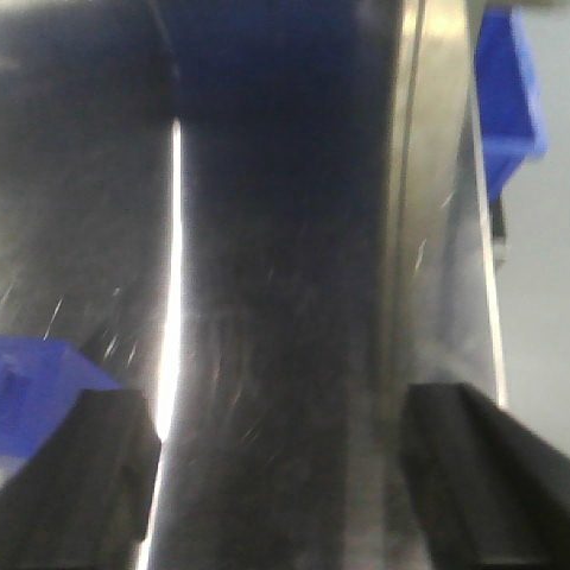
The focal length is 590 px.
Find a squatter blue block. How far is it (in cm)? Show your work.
Position in the image: (6, 391)
Opposite edges: (19, 457), (28, 338)
Span in pixels = √((28 - 19)² + (457 - 338)²) = 119 px
Actual span ≈ 4.4 cm
Depth = focal length × actual span / span in pixels = 590 × 4.4 / 119 = 21.8 cm
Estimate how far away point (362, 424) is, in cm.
27.7
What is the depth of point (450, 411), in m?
0.100
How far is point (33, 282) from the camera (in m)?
0.336
